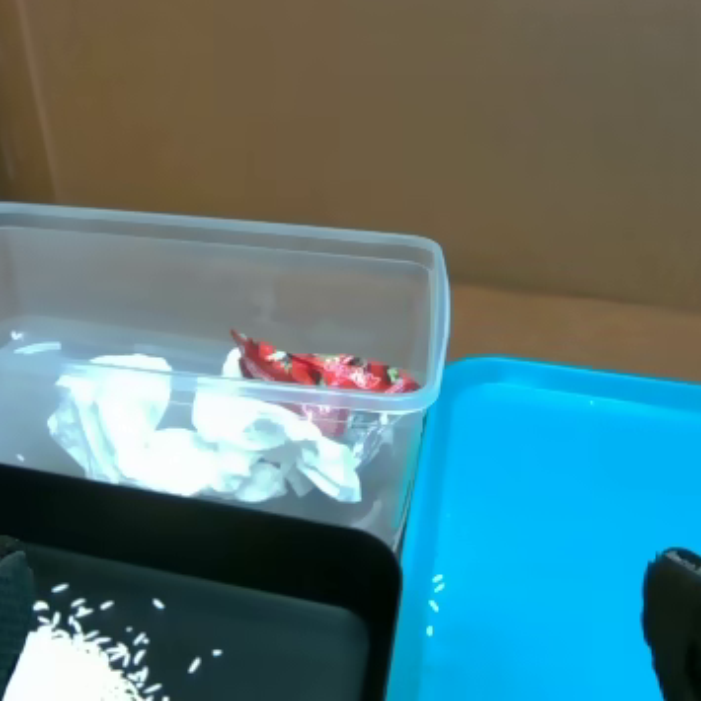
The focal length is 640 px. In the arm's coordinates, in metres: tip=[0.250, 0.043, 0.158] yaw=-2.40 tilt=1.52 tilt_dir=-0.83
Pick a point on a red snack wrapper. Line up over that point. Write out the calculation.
Red snack wrapper: pixel (267, 364)
Going straight down, the gripper lands: below the picture
Gap right in the picture: about -0.035 m
Gap up in the picture: about 0.243 m
Picture right, in the arm's axes = (cos(yaw), sin(yaw)) = (cos(-2.40), sin(-2.40)) = (-0.737, -0.675)
Picture up, in the arm's axes = (-sin(yaw), cos(yaw)) = (0.675, -0.737)
Move = gap right * picture right + gap up * picture up = -0.035 * (-0.737, -0.675) + 0.243 * (0.675, -0.737) = (0.190, -0.155) m
Goal = tip + move = (0.250, 0.043) + (0.190, -0.155) = (0.440, -0.112) m
Distance to move = sqrt(0.190^2 + (-0.155)^2) = 0.245 m
Lined up before the move (within 0.02 m)? 0.245 >= 0.02, so no
